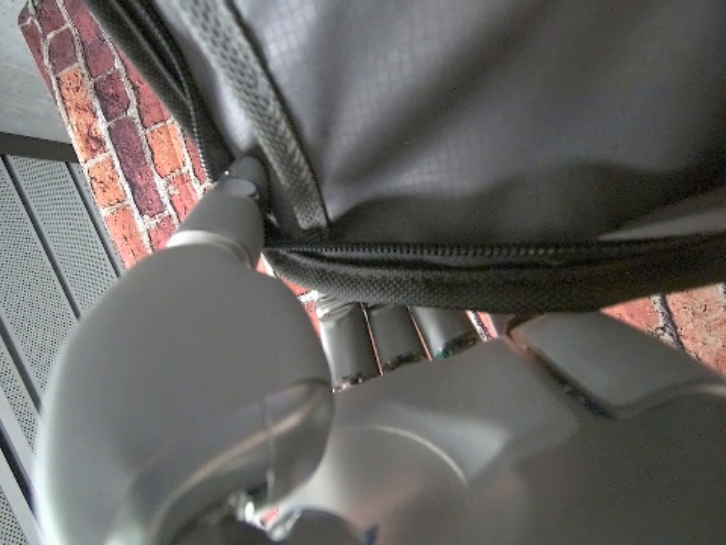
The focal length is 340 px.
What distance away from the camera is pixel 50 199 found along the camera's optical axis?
120.9cm

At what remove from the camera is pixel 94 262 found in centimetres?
125.6

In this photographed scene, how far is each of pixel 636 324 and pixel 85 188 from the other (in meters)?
1.75

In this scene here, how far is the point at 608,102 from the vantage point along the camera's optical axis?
7.9 cm

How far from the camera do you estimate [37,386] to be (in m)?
0.98

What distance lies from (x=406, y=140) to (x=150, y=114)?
700 mm

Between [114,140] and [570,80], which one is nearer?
[570,80]

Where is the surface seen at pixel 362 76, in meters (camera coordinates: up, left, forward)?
(0.042, 0.000, 0.080)

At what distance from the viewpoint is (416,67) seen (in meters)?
0.08

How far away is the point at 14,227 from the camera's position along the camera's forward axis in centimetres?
108.3

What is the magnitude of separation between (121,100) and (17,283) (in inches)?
31.98

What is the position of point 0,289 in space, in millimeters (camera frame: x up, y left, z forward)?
(-49, 1078, 996)

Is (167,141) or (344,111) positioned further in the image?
(167,141)

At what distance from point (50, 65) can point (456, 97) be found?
92.7 centimetres

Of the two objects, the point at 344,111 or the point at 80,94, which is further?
the point at 80,94

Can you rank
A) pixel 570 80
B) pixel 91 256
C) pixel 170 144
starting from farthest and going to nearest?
pixel 91 256
pixel 170 144
pixel 570 80

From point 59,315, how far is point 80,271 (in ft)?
0.56

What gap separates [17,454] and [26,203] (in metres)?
0.73

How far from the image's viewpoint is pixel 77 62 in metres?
0.65

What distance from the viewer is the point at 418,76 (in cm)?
7.8

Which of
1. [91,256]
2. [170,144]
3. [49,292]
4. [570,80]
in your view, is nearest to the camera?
[570,80]

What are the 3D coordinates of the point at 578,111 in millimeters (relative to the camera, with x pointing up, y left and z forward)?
(34, -50, 80)

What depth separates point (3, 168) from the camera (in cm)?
111.5
